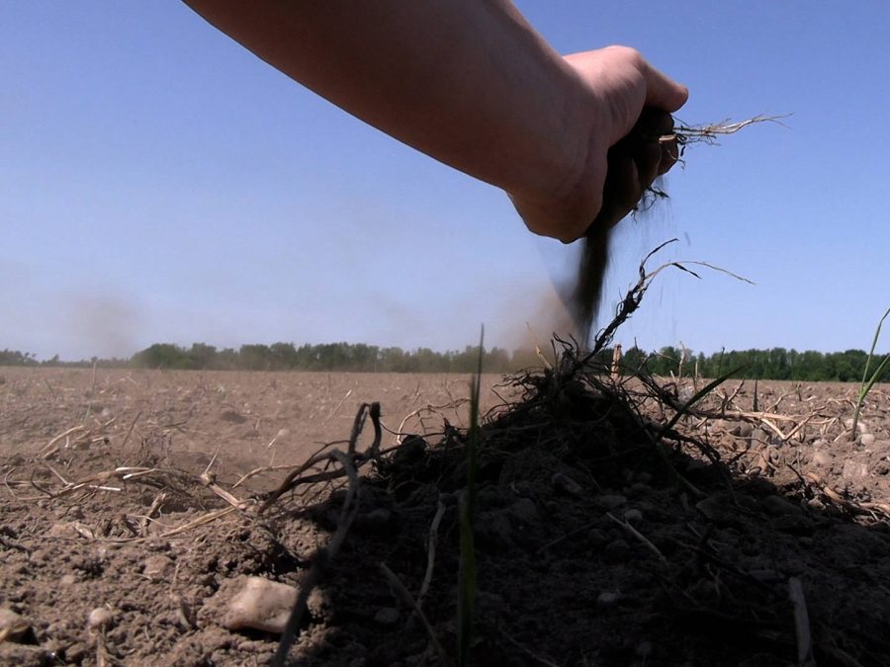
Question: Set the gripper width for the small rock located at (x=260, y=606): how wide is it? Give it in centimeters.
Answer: 3.4 cm.

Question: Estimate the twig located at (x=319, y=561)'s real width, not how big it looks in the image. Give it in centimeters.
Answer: 0.7 cm.

